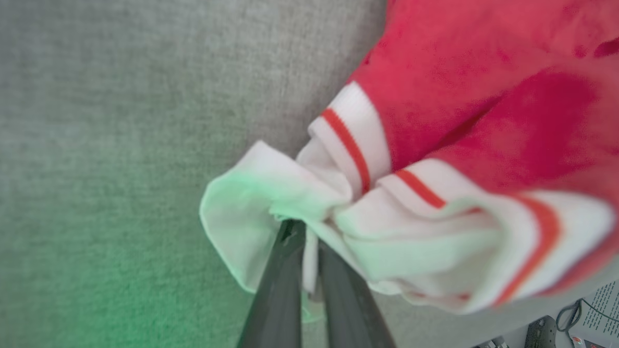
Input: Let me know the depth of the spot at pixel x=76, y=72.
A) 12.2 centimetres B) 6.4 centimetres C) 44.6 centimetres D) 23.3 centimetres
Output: B) 6.4 centimetres
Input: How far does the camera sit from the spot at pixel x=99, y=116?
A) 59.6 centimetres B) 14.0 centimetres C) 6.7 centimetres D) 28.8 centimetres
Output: C) 6.7 centimetres
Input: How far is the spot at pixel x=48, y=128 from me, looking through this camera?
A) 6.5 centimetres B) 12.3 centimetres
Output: A) 6.5 centimetres
